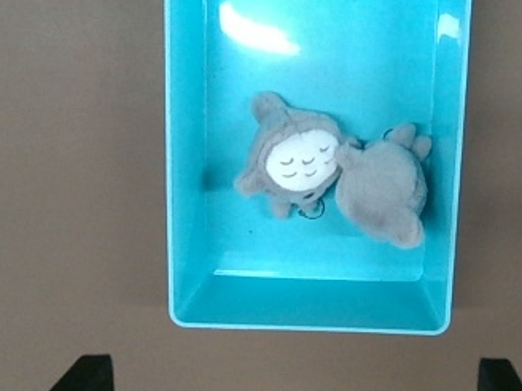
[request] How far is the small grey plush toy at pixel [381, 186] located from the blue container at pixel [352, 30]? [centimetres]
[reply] 15.5
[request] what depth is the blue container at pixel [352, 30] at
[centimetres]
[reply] 58.6
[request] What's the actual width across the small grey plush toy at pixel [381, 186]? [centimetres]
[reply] 7.9
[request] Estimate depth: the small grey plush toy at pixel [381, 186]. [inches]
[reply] 21.2
